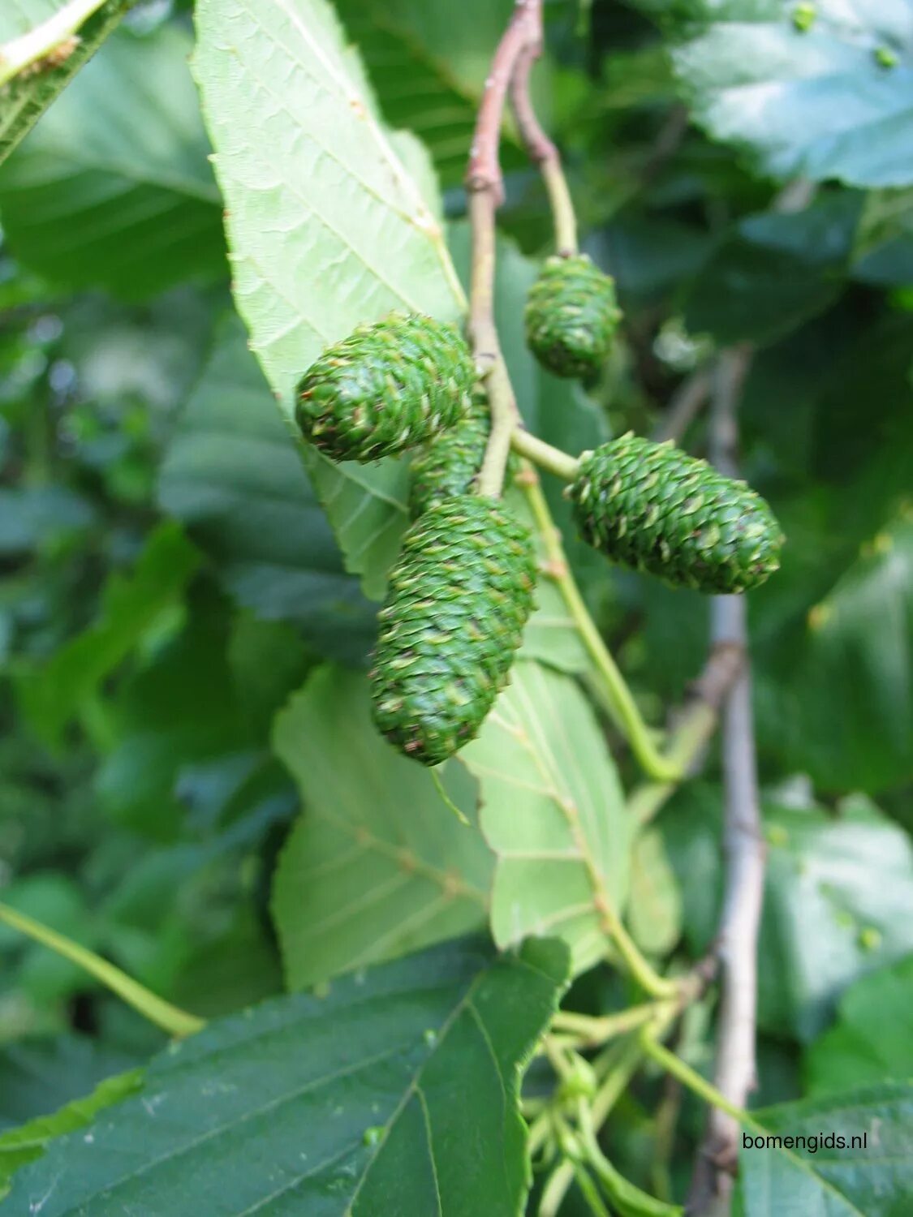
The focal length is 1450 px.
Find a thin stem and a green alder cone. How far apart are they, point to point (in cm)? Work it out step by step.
Thin stem: at (484, 252), depth ≈ 12.4 cm
Green alder cone: at (452, 625), depth ≈ 10.4 cm
Offset across the image ≈ 3.2 cm
Depth offset = 12.4 - 10.4 = 2.0 cm
Total distance = √(offset across the image² + depth offset²) = √(3.2² + 2.0²) = 3.8 cm
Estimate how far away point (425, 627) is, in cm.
10.4
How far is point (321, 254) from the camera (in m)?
0.12
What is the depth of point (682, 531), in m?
0.11
